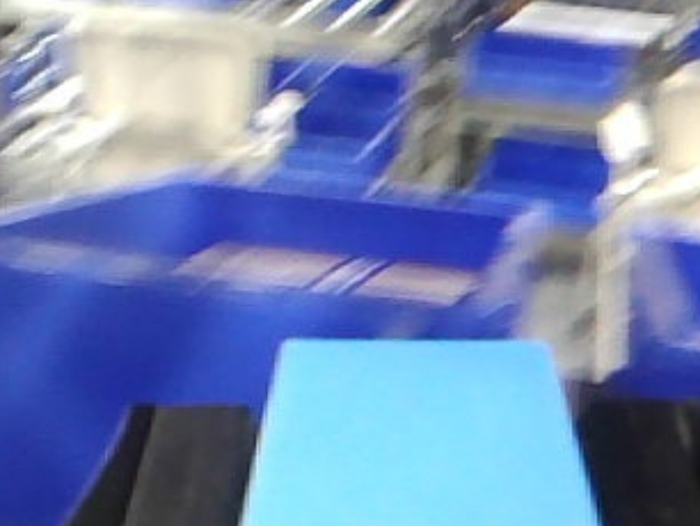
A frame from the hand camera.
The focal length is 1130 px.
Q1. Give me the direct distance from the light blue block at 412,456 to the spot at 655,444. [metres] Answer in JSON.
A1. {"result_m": 0.023}

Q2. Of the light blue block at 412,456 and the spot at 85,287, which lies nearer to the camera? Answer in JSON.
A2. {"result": "light blue block at 412,456"}

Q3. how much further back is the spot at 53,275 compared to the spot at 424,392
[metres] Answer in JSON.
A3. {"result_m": 0.518}

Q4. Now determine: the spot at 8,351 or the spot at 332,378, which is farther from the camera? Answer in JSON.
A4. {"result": "spot at 8,351"}

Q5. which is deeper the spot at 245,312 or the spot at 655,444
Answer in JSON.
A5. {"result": "spot at 245,312"}

